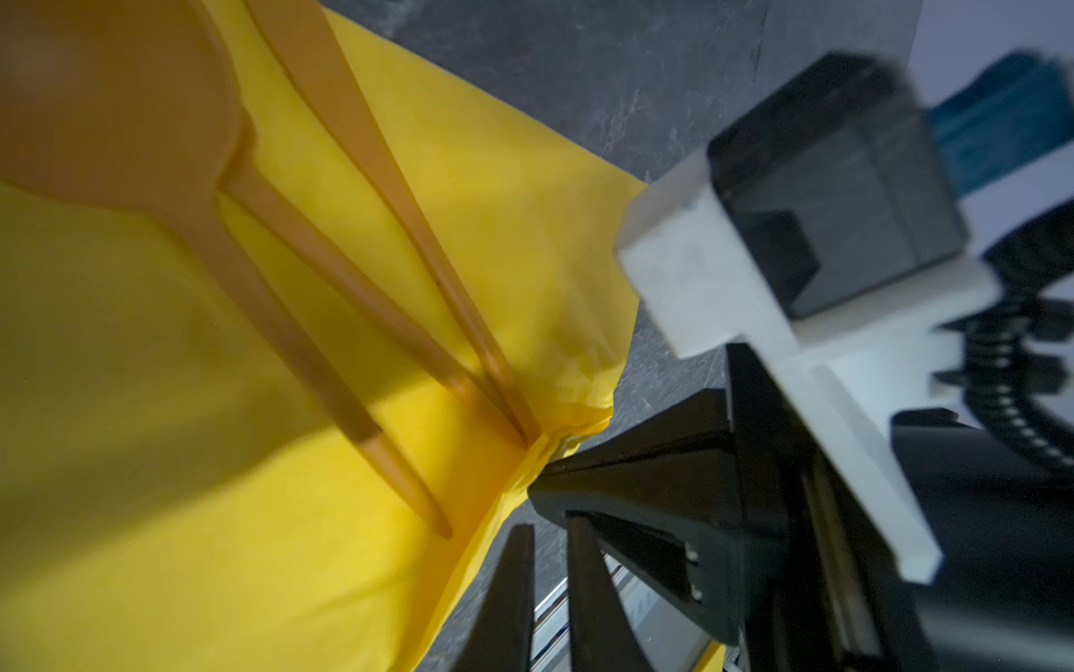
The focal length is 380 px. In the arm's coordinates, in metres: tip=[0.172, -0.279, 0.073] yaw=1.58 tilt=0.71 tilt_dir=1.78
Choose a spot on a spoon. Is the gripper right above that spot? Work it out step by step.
Spoon: pixel (121, 110)
Where the gripper would land: (433, 437)
Gap right in the picture ≈ -0.054 m
Gap up in the picture ≈ 0.093 m
Picture right, in the arm's axes = (cos(yaw), sin(yaw)) = (cos(1.58), sin(1.58)) = (-0.009, 1.000)
Picture up, in the arm's axes = (-sin(yaw), cos(yaw)) = (-1.000, -0.009)
Move = gap right × picture right + gap up × picture up = -0.054 × (-0.009, 1.000) + 0.093 × (-1.000, -0.009) = (-0.093, -0.055) m
Target = tip + move = (0.172, -0.279) + (-0.093, -0.055) = (0.079, -0.334) m
Length of the move = √((-0.093)² + (-0.055)²) = 0.108 m
Lined up (within 0.02 m)? 0.108 ≥ 0.02, so no
